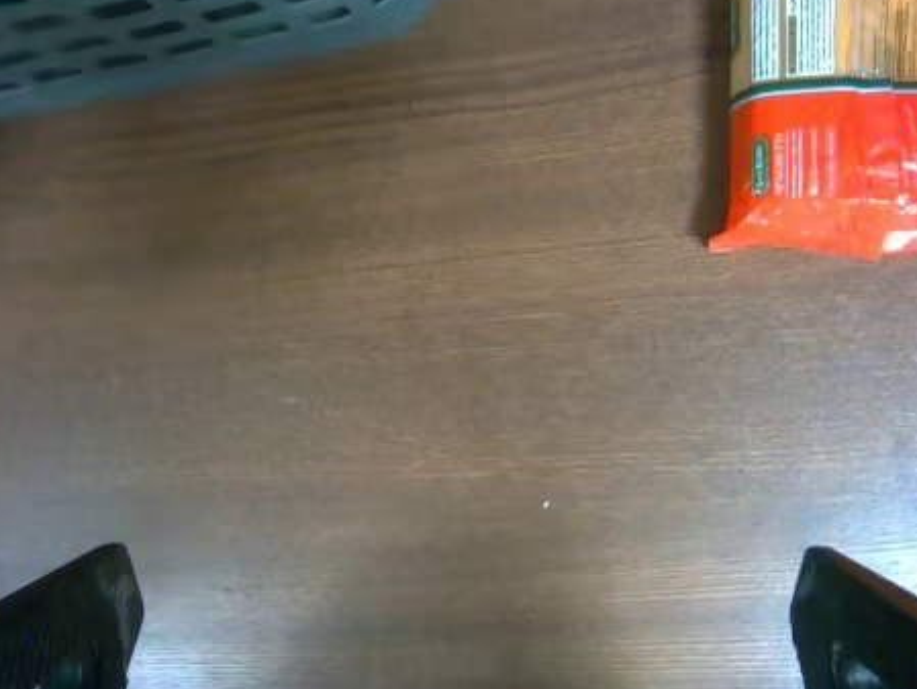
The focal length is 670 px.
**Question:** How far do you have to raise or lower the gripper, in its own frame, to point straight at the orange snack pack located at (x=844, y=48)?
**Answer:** 67mm up.

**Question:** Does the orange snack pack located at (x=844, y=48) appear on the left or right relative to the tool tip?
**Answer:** Right.

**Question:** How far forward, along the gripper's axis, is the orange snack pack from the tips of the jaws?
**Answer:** 223mm.

